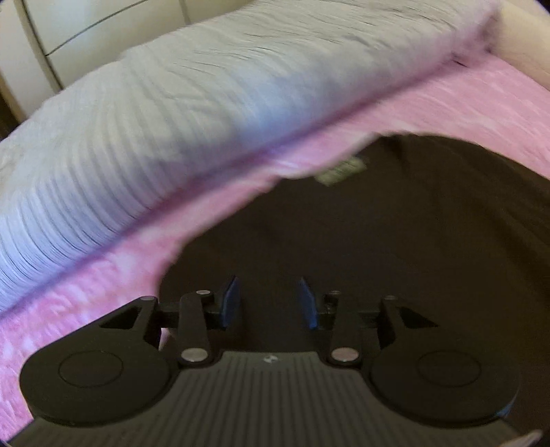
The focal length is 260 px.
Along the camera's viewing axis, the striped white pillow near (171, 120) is 24 cm out.
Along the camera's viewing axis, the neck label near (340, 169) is 28 cm out.
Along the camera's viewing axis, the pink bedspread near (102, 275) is 25 cm out.
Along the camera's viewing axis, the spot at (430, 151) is 28 cm out.
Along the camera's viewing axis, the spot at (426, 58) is 37 cm out.
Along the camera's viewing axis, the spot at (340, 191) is 26 cm out.
